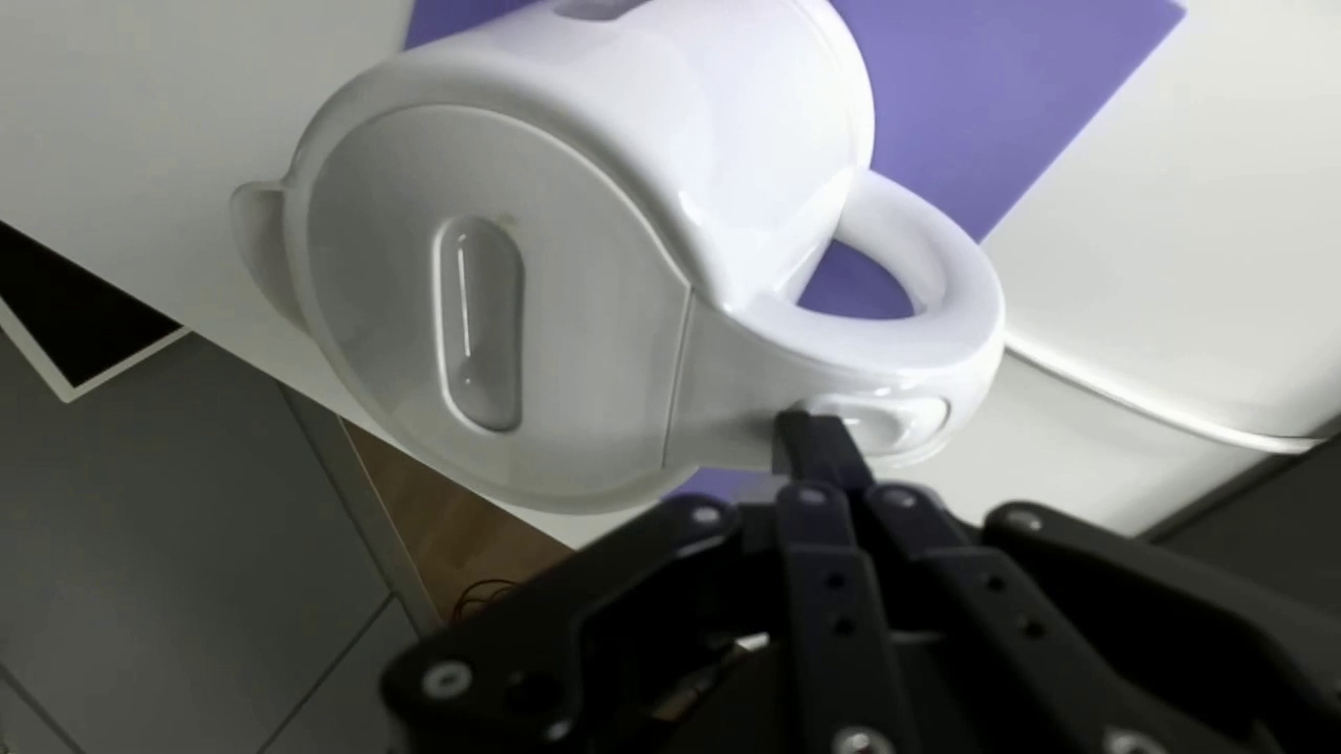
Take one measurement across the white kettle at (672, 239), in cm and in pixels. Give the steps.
Actual span: about 20.4 cm
Endpoints: (272, 301), (923, 201)
Span in pixels = sqrt((923 - 272)^2 + (301 - 201)^2) = 659 px
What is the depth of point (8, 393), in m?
1.153
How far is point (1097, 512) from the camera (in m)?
0.364
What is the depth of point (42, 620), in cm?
119.9
